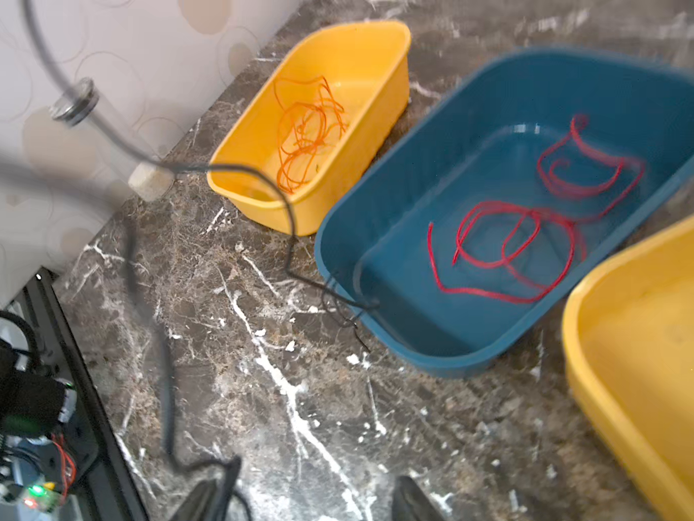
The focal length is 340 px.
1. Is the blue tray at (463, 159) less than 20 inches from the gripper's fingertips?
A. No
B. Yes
B.
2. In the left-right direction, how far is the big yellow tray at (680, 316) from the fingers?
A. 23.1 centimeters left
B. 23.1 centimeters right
B.
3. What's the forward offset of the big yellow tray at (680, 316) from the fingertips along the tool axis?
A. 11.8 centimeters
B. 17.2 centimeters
A.
